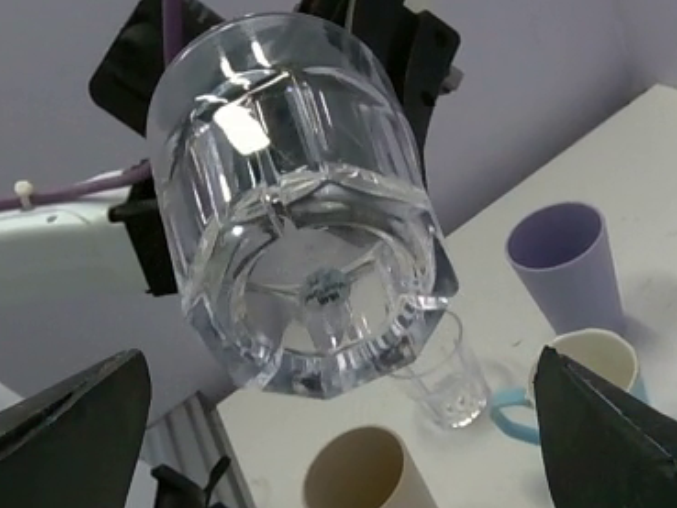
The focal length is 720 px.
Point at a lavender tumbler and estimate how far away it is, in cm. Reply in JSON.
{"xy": [560, 241], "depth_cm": 66.2}
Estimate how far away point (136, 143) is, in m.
0.759
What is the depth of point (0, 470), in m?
0.092
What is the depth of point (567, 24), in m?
0.912
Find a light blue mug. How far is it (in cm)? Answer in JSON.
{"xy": [600, 351], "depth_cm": 54.3}
